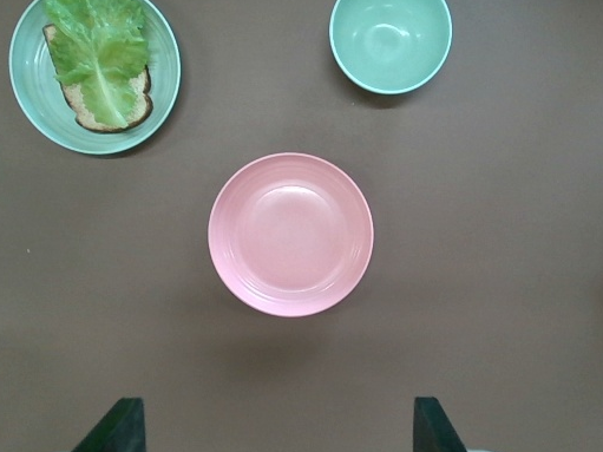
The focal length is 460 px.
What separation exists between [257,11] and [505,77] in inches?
12.35

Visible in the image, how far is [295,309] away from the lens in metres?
0.559

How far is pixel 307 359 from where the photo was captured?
587 mm

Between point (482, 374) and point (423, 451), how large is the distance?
50.8 cm

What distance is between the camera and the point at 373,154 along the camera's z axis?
569 mm

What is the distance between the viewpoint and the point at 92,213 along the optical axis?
22.79 inches

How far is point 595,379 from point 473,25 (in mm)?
479

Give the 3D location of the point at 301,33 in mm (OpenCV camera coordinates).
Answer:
(0, -234, 560)

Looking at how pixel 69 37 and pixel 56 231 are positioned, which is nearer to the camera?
pixel 69 37

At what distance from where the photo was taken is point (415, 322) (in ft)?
1.908

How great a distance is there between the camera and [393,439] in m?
0.592

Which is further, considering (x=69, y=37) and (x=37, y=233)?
(x=37, y=233)

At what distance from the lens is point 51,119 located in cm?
55.9

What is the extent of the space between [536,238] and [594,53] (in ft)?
0.777

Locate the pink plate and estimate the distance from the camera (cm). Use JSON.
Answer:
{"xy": [290, 234], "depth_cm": 57.5}

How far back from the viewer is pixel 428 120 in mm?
564

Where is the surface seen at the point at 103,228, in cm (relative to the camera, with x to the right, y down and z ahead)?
(-25.0, 0.3, 58.0)
